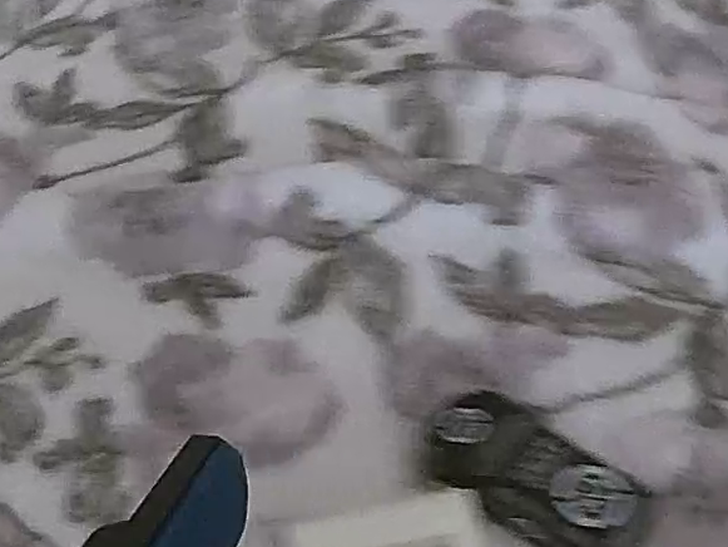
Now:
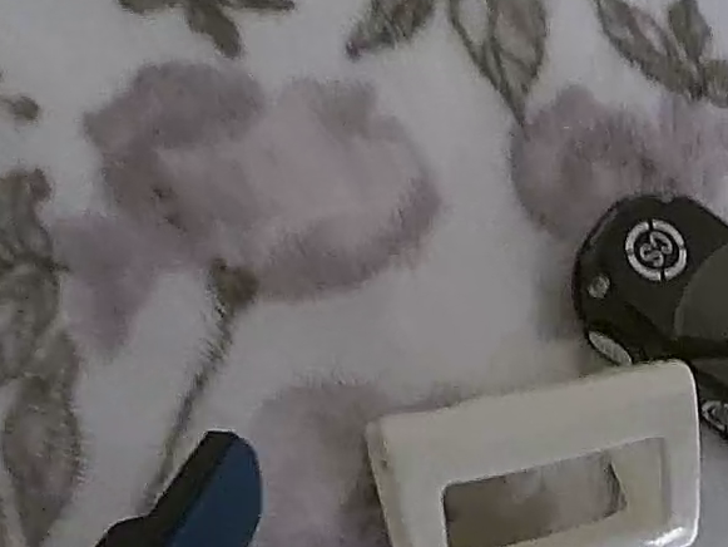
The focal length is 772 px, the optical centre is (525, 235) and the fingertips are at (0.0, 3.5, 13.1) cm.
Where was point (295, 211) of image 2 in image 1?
[254, 415]
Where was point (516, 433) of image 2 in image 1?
[371, 533]
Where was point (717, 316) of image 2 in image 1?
[493, 461]
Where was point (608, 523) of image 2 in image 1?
out of view
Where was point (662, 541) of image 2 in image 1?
out of view
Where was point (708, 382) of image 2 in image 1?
[501, 503]
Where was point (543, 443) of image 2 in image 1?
[387, 538]
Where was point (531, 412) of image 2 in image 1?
[379, 519]
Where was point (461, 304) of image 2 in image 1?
[358, 466]
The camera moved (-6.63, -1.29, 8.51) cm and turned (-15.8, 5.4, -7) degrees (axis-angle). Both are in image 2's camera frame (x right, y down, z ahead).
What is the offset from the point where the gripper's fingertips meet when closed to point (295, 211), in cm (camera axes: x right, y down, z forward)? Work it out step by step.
Same point in image 1: (254, 415)
Lens distortion: too large to triangulate
Estimated depth ≈ 14.0 cm
Right of the camera = (x - centre x) · depth / focal length = (295 - 525) · 14.0 / 772 = -4.2 cm
Down from the camera = (y - centre y) · depth / focal length = (211 - 235) · 14.0 / 772 = -0.4 cm
Offset = (right, down, depth) - fingertips = (-4.2, -0.4, 14.0) - (0.0, 3.5, 13.1) = (-4.2, -3.9, 0.9) cm
Would closing now pinch that exact spot? no
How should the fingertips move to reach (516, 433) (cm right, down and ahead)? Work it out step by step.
Same point in image 1: (371, 533)
Lens distortion: too large to triangulate
Estimated depth ≈ 11.1 cm
Right of the camera = (x - centre x) · depth / focal length = (516 - 525) · 11.1 / 772 = -0.1 cm
Down from the camera = (y - centre y) · depth / focal length = (433 - 235) · 11.1 / 772 = 2.8 cm
Offset = (right, down, depth) - fingertips = (-0.1, 2.8, 11.1) - (0.0, 3.5, 13.1) = (-0.1, -0.7, -2.0) cm
Would closing now pinch that exact spot? maybe
